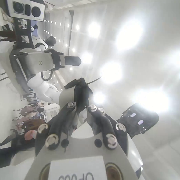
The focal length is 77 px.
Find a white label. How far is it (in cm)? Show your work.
Location: (78, 167)
Edge pixels: (49, 167), (105, 167)
Apparent span = 105 − 49 = 56 px
Actual span ≈ 3.3 cm
Depth = focal length × actual span / apparent span = 77 × 3.3 / 56 = 4.5 cm
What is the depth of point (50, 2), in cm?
501.7
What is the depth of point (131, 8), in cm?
281.2
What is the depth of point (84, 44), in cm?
504.6
